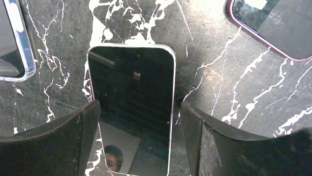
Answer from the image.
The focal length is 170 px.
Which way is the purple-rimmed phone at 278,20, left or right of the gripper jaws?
Right!
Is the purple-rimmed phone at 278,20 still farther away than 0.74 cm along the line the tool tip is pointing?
yes
